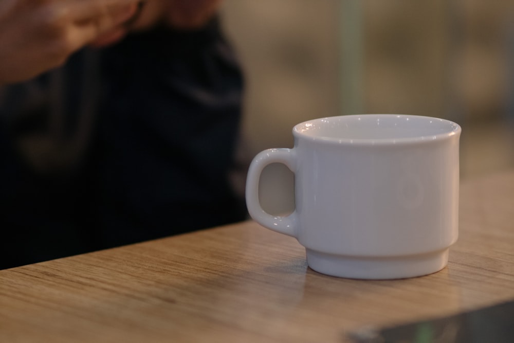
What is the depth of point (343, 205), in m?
0.787
